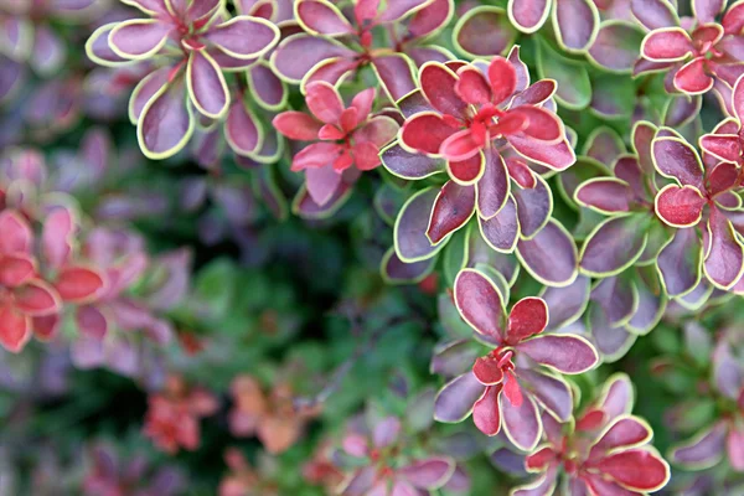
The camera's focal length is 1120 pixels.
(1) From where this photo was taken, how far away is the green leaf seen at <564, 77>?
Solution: The camera is 12.5 in from the green leaf seen at <564, 77>.
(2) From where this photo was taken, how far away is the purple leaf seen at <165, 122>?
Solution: The camera is 12.1 in from the purple leaf seen at <165, 122>.
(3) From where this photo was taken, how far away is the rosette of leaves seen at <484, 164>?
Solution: The camera is 10.7 in from the rosette of leaves seen at <484, 164>.
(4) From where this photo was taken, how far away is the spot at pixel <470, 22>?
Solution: The camera is 12.2 in from the spot at pixel <470, 22>.
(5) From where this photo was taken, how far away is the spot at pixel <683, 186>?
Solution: The camera is 11.2 in from the spot at pixel <683, 186>.
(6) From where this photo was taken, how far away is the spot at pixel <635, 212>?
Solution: The camera is 12.2 in from the spot at pixel <635, 212>.
